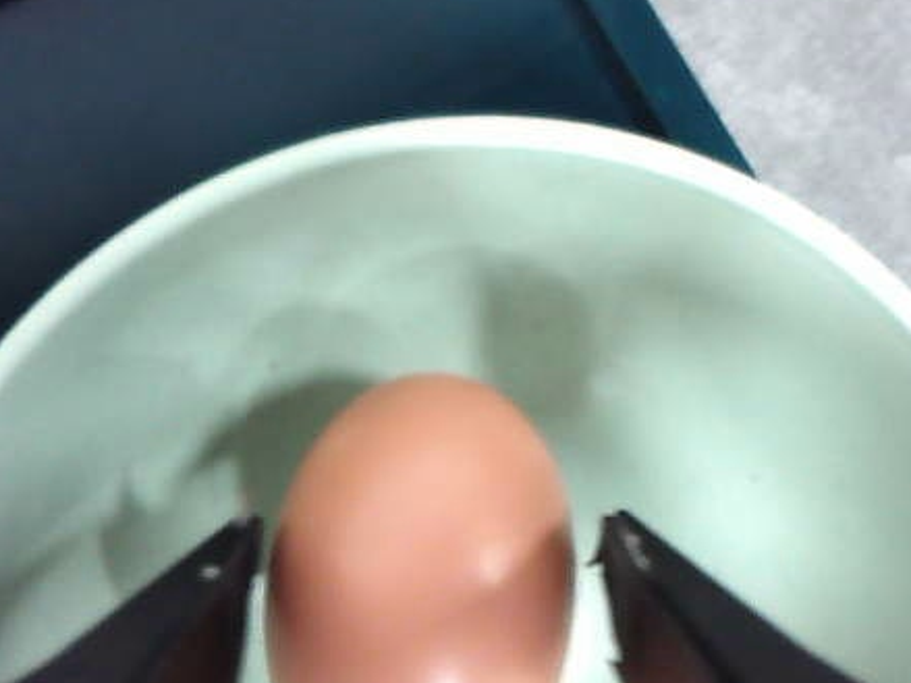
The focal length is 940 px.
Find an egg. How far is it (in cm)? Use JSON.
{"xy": [420, 592], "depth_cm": 10.8}
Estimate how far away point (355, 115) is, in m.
0.16
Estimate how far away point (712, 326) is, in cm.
12.7
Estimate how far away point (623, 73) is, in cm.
16.5
